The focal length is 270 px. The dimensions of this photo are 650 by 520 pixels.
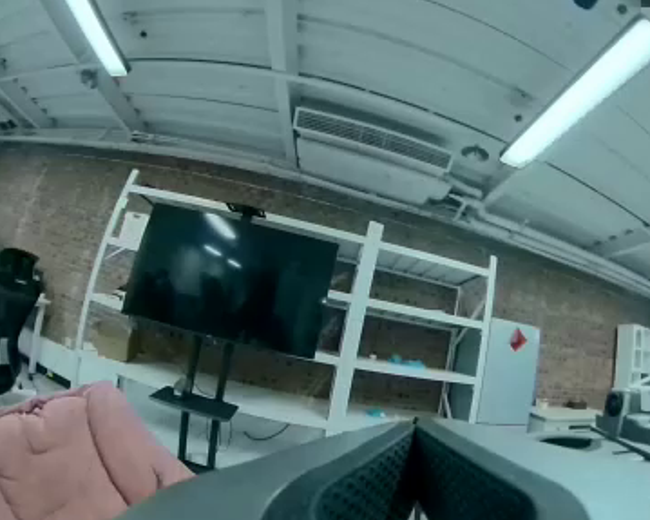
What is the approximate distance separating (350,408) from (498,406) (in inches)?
45.94

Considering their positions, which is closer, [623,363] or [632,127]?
[632,127]

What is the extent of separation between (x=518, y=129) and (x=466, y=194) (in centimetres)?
78.5

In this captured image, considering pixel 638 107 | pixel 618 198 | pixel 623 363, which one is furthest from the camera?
pixel 623 363

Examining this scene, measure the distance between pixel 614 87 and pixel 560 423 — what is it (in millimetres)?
2579

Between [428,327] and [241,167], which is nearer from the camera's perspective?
[428,327]

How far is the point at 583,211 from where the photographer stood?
2051 millimetres

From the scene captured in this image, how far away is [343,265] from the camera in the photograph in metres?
2.465

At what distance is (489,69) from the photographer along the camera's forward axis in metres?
1.327

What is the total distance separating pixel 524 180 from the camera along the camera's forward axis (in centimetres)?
208.4

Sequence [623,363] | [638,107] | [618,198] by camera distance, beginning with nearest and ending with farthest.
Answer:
[638,107], [618,198], [623,363]

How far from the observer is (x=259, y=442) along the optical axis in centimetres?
193.1

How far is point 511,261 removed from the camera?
2.564 m

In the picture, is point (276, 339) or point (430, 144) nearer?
point (276, 339)

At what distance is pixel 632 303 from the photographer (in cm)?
240.5

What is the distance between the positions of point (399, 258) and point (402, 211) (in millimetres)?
878

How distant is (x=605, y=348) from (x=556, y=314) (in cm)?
110.9

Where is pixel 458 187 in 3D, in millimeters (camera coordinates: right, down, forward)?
(1179, -697, 2256)

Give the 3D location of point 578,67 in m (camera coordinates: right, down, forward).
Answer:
(1.353, -1.223, 0.988)

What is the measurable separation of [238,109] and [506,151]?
2.263 metres

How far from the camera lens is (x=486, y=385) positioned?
5.347 feet

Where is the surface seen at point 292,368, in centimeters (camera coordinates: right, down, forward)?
(-30.6, 90.9, 226.6)

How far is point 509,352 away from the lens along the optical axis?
1.689 meters
